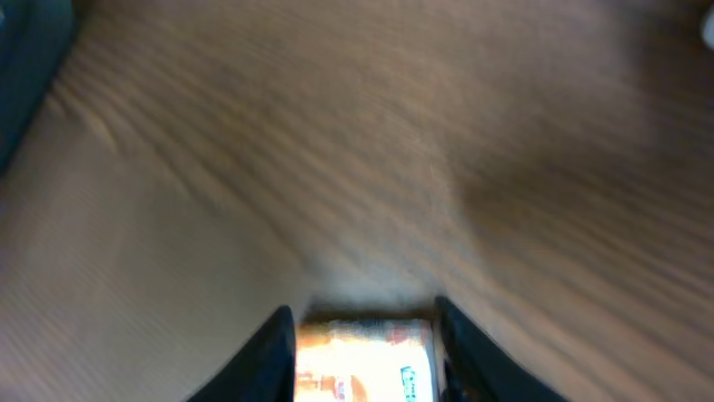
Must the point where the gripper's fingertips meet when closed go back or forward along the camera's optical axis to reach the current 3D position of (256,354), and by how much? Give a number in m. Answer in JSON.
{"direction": "back", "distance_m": 0.028}

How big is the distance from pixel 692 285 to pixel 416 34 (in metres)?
0.173

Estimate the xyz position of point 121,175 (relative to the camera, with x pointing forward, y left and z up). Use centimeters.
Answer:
(24.7, 16.0, 1.6)

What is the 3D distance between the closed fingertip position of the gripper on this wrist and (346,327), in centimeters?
10.4

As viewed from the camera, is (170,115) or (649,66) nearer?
(649,66)

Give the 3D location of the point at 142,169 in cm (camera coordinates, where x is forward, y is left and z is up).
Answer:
(24.2, 14.2, 2.0)

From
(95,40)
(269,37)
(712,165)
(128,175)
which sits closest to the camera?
(712,165)

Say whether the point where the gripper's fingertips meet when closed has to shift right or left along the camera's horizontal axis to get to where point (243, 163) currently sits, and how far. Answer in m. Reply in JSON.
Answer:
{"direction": "left", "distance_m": 0.067}

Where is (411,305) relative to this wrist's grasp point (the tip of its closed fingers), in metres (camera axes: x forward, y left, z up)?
(0.090, -0.029, -0.019)

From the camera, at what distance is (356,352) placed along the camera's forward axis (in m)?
0.184

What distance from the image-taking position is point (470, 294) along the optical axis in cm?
17.7

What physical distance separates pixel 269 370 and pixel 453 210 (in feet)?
0.441

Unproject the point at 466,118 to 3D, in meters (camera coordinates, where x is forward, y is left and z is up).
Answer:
(0.185, -0.058, 0.041)

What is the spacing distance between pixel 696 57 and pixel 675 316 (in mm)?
114

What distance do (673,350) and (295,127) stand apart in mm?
209

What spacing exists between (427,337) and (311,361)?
0.061m

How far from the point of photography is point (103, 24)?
0.871ft

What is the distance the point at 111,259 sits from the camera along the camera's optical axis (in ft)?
0.795

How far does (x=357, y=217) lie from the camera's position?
19.7 centimetres

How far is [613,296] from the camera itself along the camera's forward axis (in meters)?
0.160

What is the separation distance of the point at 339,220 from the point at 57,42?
0.838 ft

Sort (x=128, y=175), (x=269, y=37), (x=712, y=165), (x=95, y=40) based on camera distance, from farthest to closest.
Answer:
(x=95, y=40)
(x=128, y=175)
(x=269, y=37)
(x=712, y=165)

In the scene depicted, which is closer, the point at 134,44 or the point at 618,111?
the point at 618,111

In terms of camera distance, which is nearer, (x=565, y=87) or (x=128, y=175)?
(x=565, y=87)

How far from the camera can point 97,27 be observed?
26.7 centimetres

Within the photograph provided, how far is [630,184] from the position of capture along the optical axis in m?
0.162

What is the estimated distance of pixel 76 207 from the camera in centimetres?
25.6
